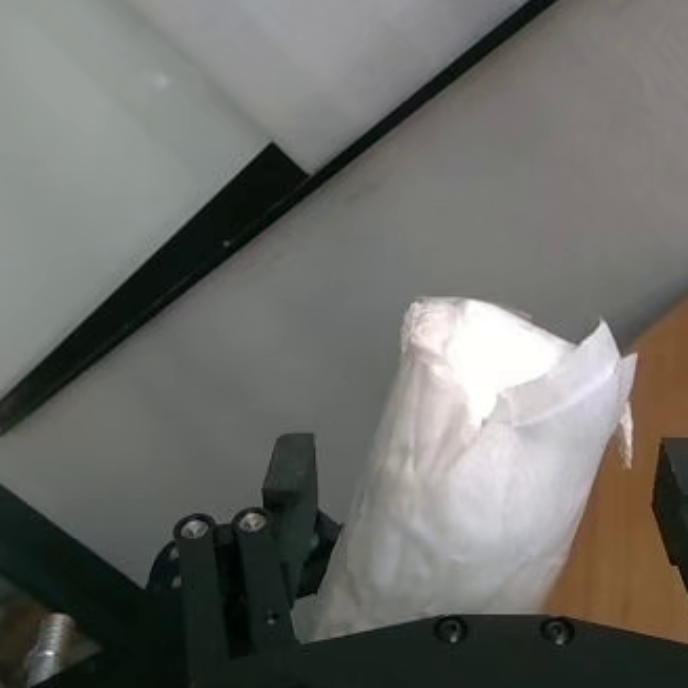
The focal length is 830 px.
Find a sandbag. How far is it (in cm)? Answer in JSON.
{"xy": [474, 468], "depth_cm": 14.7}
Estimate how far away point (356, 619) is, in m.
0.160
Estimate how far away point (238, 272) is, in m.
0.945
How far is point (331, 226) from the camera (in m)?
0.819
